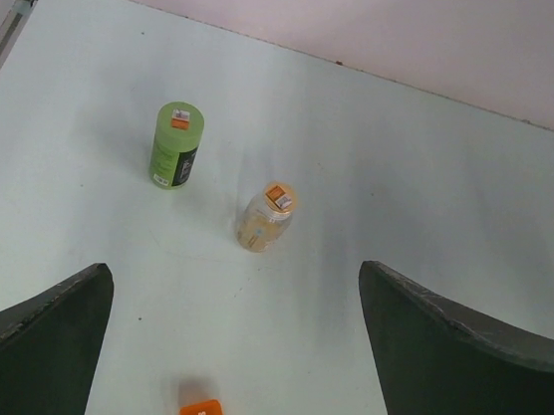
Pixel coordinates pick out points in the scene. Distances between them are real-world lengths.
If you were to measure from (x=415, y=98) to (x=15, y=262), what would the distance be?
66.0cm

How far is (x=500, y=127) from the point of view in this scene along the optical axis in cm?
80.5

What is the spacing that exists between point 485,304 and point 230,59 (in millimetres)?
508

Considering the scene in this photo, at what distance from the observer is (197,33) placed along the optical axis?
664mm

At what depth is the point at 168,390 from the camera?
1.361 ft

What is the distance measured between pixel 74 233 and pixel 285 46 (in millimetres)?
463

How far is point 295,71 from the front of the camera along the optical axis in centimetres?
69.6

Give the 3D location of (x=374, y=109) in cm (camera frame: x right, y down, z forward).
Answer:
(15.5, -15.8, 71.4)

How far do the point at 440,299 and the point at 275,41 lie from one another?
0.674 meters

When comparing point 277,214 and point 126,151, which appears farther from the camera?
point 126,151

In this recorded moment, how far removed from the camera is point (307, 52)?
0.729 m

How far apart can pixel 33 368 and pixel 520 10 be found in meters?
0.777

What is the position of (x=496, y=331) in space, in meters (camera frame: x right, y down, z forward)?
(0.043, 0.025, 0.088)

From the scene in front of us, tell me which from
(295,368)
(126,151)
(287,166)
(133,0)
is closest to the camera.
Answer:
(295,368)

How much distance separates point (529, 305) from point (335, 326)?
0.309 meters

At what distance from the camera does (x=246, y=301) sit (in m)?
0.486

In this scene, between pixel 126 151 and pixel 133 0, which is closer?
pixel 126 151

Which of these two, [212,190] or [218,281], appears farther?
[212,190]

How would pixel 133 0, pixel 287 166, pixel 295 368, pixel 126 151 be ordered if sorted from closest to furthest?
1. pixel 295 368
2. pixel 126 151
3. pixel 287 166
4. pixel 133 0

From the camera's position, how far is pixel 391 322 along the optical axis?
0.393 ft

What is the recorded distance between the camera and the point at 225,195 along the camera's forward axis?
54.2cm

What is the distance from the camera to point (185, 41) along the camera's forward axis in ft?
2.118

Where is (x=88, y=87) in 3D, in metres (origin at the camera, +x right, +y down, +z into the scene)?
(-0.250, -0.159, 0.547)
